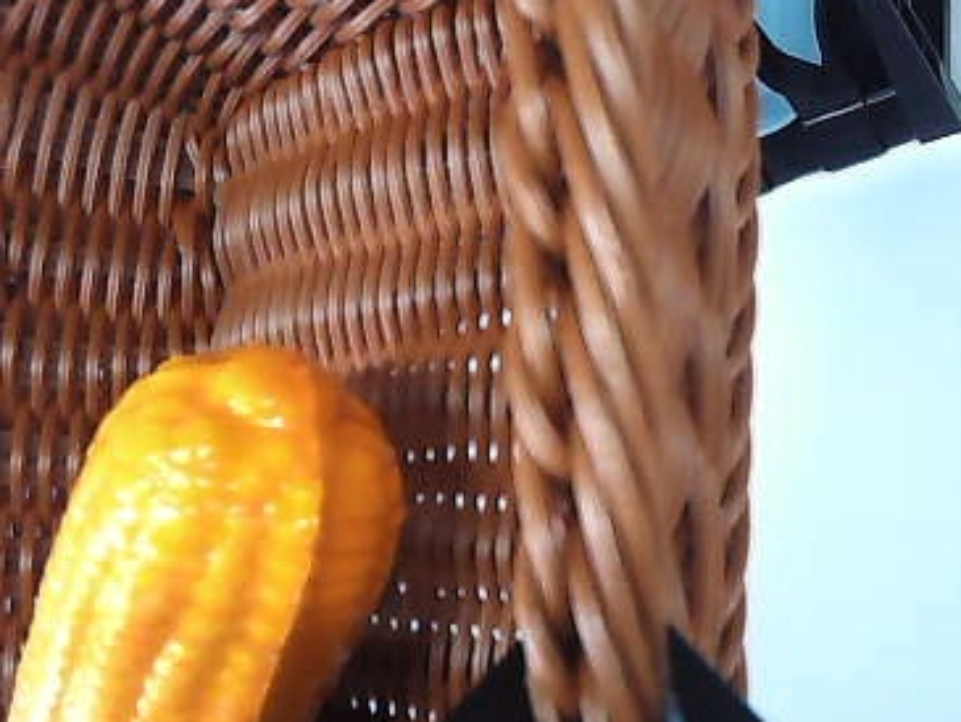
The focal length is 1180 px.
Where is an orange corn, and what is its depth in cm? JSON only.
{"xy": [185, 594], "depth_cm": 17.4}
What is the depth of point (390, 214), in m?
0.220
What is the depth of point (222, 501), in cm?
17.4
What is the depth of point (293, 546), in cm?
17.6
